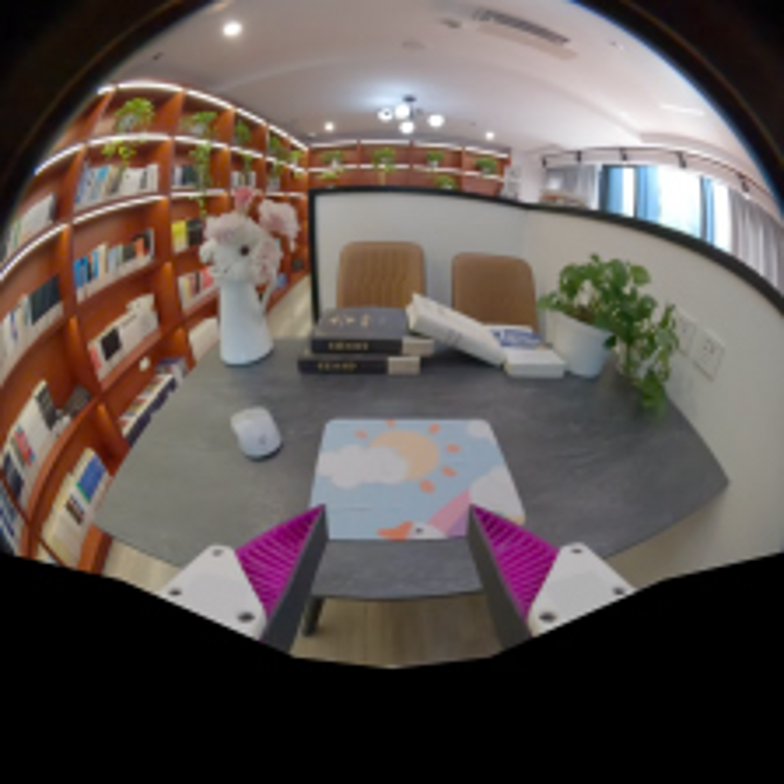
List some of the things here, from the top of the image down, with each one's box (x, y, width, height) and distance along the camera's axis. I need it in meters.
1. green potted plant: [371, 147, 25, 39], 3.584 m
2. green potted plant: [427, 150, 17, 18], 3.542 m
3. green potted plant: [476, 158, 21, 17], 3.542 m
4. brown chair: [336, 242, 88, 66], 1.383 m
5. brown chair: [452, 252, 87, 77], 1.189 m
6. green potted plant: [539, 256, 140, 154], 0.535 m
7. white vase: [220, 280, 53, 84], 0.597 m
8. white book: [406, 294, 98, 70], 0.593 m
9. black book: [312, 308, 122, 49], 0.598 m
10. white vase: [553, 312, 59, 66], 0.576 m
11. black book: [298, 350, 122, 24], 0.579 m
12. white computer mouse: [231, 406, 49, 52], 0.391 m
13. colorful mouse pad: [312, 420, 213, 119], 0.380 m

